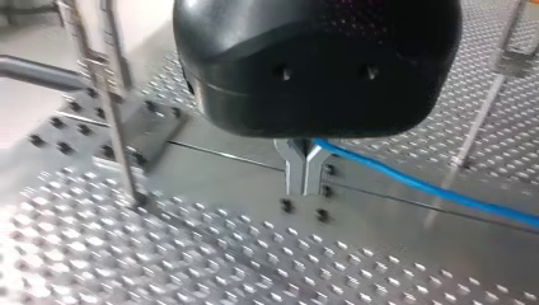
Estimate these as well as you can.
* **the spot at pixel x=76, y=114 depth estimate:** 15.7 in
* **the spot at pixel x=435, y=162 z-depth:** 15.7 in
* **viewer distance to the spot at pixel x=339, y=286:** 10.9 in
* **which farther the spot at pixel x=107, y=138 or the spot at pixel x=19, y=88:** the spot at pixel x=19, y=88
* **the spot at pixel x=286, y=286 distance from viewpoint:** 10.8 in
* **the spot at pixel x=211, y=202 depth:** 12.9 in
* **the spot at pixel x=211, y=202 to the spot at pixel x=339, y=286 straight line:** 4.9 in
